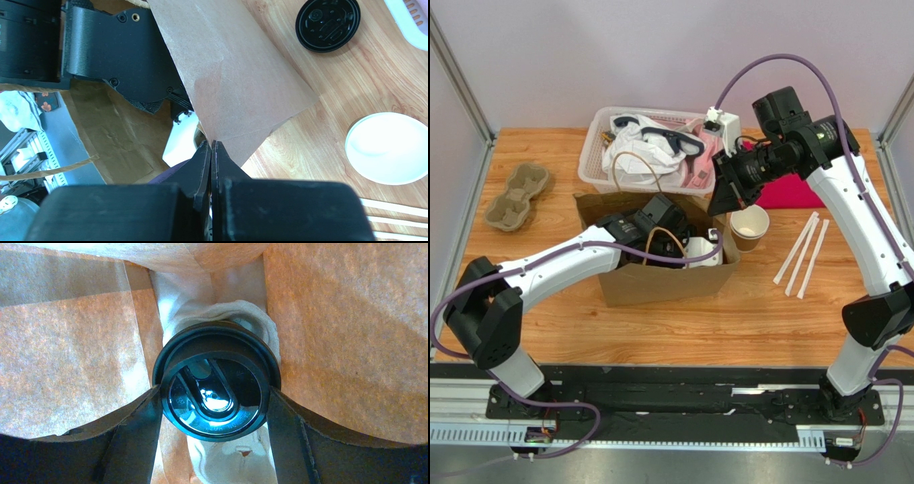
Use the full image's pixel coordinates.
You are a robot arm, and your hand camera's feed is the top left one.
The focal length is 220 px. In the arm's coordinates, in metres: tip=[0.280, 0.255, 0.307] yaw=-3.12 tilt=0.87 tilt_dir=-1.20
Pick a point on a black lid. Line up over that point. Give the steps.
Black lid: at (327, 24)
Going straight down, the gripper lands at: (269, 116)
Gap right in the picture: about 0.093 m
Gap up in the picture: about 0.153 m
Picture right, in the arm's axes = (cos(yaw), sin(yaw)) = (cos(-3.12), sin(-3.12)) = (-1.000, -0.022)
Picture up, in the arm's axes = (-sin(yaw), cos(yaw)) = (0.022, -1.000)
Move = gap right * picture right + gap up * picture up = 0.093 * (-1.000, -0.022) + 0.153 * (0.022, -1.000) = (-0.090, -0.155) m
Target = tip + move = (0.280, 0.255) + (-0.090, -0.155) = (0.190, 0.100) m
Length of the move = sqrt((-0.090)^2 + (-0.155)^2) = 0.179 m
Already lined up (within 0.02 m)? 0.179 >= 0.02, so no
